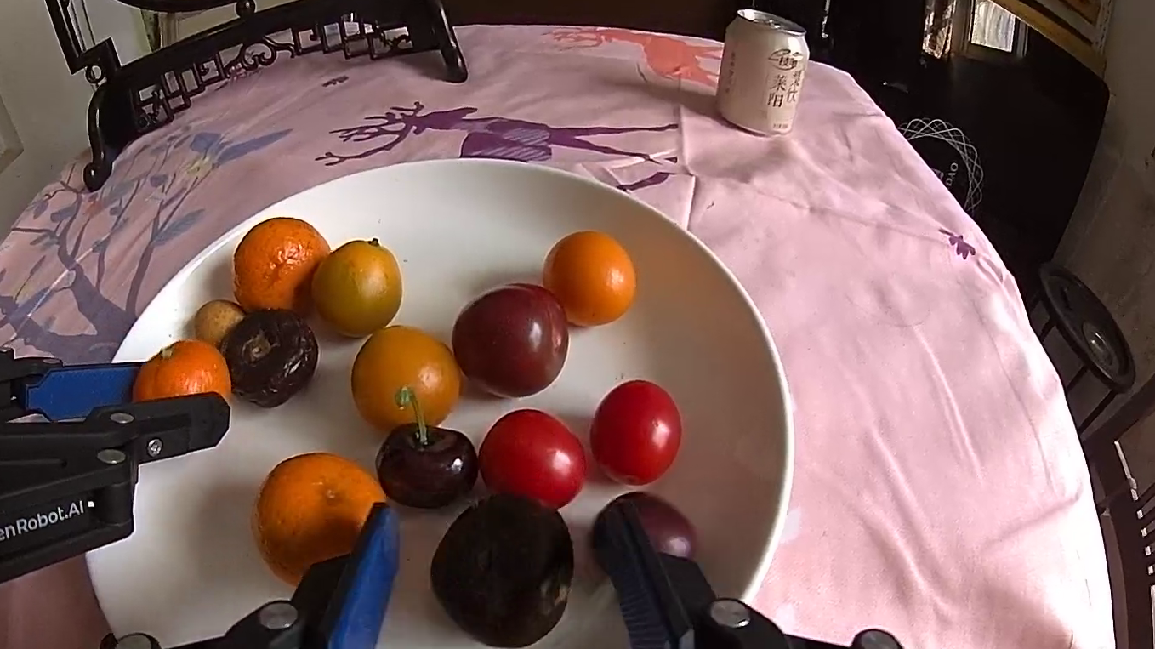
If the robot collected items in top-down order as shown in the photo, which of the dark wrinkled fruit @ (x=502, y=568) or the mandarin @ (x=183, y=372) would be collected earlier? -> the mandarin
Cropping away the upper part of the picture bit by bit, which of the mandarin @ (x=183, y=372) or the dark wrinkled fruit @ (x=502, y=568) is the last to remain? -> the dark wrinkled fruit
